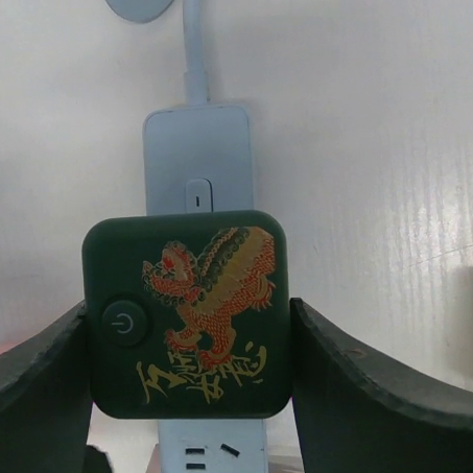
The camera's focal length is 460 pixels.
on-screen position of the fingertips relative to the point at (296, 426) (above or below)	above
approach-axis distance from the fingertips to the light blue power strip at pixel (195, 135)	7.4 cm
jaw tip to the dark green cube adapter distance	3.0 cm
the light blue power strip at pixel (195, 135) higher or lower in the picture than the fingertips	higher
